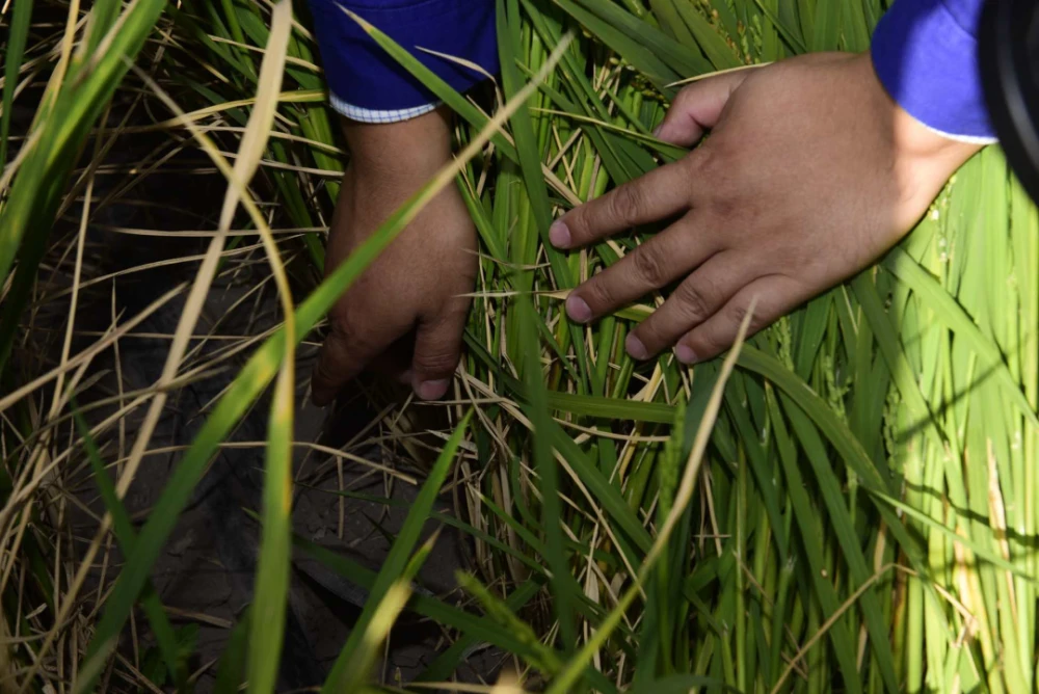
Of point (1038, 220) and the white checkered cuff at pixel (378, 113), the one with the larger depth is the white checkered cuff at pixel (378, 113).
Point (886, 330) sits 81.0 cm from the camera.
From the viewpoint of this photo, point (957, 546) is 79.6 cm away.
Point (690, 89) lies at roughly 86.0 cm from the camera.
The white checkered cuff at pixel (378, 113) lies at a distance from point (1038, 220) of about 43.0 cm.
